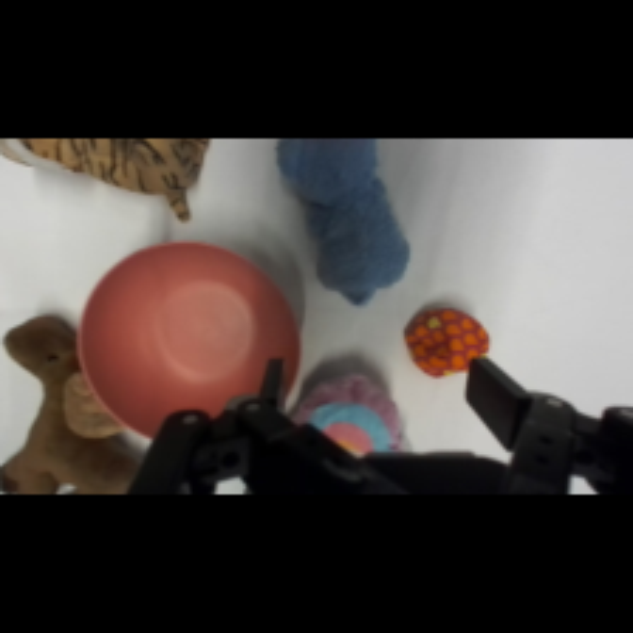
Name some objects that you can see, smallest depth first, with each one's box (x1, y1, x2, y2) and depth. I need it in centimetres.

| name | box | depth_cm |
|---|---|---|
| tiger striped plush toy | [0, 138, 209, 220] | 24.2 |
| blue plush toy | [277, 138, 410, 305] | 27.2 |
| purple plush toy | [294, 376, 401, 458] | 29.6 |
| orange patterned ball | [404, 308, 489, 379] | 29.9 |
| brown plush toy | [0, 316, 138, 495] | 30.3 |
| pink bowl | [79, 243, 300, 438] | 32.5 |

